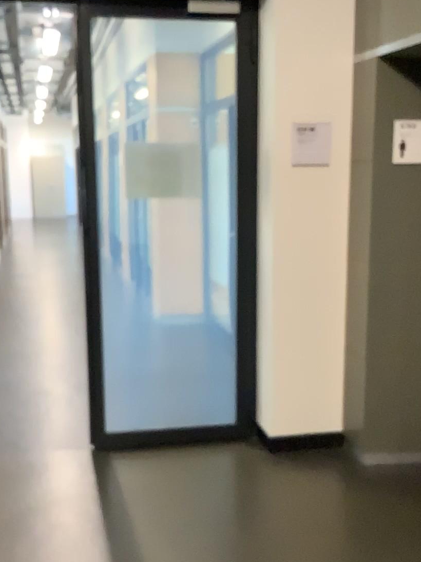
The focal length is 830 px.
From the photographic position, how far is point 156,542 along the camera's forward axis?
3484 mm

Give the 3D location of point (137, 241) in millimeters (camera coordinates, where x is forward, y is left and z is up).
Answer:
(4608, 402, 213)

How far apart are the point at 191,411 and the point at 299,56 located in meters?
2.05

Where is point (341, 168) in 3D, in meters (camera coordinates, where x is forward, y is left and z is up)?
(4.43, -0.69, 0.59)

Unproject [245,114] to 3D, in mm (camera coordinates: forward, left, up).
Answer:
(4493, -186, 883)

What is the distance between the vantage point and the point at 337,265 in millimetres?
4487

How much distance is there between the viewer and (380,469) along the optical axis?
430 centimetres

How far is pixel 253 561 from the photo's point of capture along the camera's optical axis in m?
3.30

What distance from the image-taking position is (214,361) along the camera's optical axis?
4.78m

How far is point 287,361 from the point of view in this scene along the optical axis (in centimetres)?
454

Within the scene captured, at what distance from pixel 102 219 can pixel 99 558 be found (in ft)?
6.49

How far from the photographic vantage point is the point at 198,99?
455 centimetres

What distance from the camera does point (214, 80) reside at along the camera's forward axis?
457 cm

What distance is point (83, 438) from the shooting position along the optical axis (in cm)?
487

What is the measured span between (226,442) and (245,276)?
0.98 m
